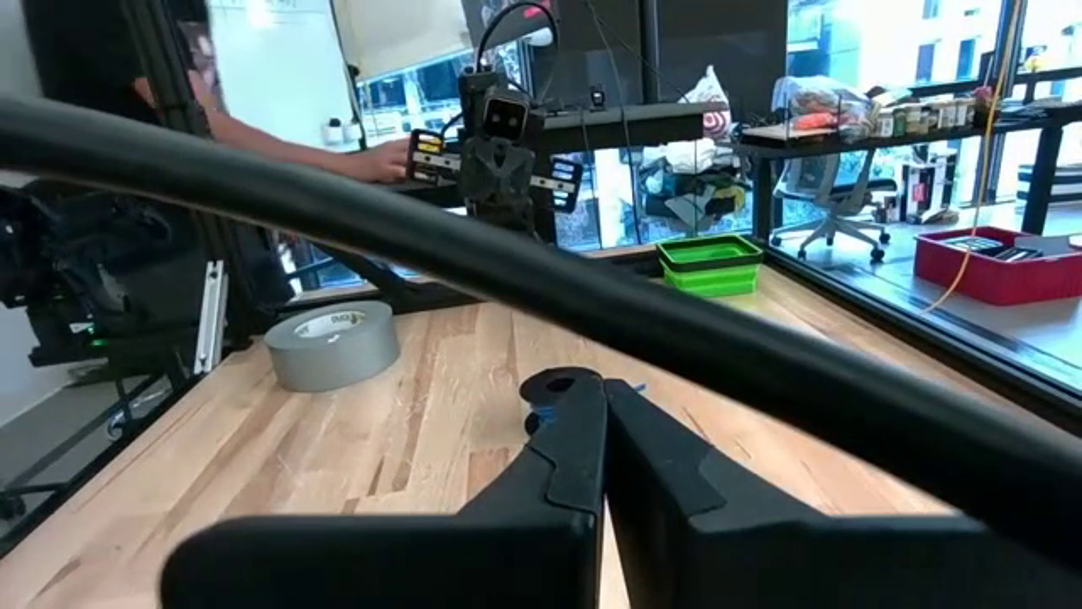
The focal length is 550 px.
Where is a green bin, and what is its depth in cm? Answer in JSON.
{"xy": [707, 263], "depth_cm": 67.2}
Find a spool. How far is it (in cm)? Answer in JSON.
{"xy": [332, 345], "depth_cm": 54.3}
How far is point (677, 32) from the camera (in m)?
3.169
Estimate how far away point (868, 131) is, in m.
2.057
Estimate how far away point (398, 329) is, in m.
0.692
